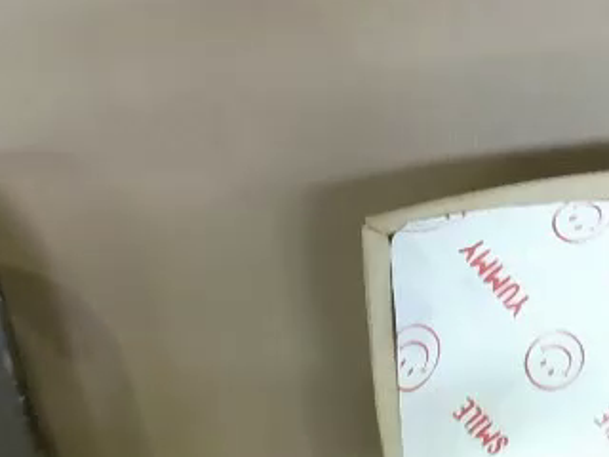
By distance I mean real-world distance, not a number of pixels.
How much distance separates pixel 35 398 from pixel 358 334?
0.315 ft

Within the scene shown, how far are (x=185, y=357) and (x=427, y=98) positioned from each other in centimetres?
9.4

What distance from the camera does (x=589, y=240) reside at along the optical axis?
0.584 ft

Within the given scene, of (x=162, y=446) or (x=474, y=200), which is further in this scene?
(x=162, y=446)

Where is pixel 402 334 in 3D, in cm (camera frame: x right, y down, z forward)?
(2.6, 2.8, 18.3)

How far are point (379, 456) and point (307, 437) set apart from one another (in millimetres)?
22

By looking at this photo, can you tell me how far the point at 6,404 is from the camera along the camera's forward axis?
18.5 centimetres

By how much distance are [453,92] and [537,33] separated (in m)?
0.028

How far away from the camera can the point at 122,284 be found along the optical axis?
182 mm

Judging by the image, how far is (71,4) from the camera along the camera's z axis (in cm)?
17.3

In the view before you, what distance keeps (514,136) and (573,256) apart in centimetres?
3.7

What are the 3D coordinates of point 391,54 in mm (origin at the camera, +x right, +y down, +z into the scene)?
(21, -45, 173)

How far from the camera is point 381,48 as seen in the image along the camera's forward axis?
0.173m

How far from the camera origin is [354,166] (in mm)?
177

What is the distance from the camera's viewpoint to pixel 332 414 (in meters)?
0.186

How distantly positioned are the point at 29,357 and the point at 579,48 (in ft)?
0.574

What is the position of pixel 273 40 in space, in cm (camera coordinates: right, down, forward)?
(-0.9, -4.8, 17.3)

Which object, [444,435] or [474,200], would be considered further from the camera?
[444,435]

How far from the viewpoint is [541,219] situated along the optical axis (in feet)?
0.581

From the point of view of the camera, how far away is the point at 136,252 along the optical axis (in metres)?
0.181
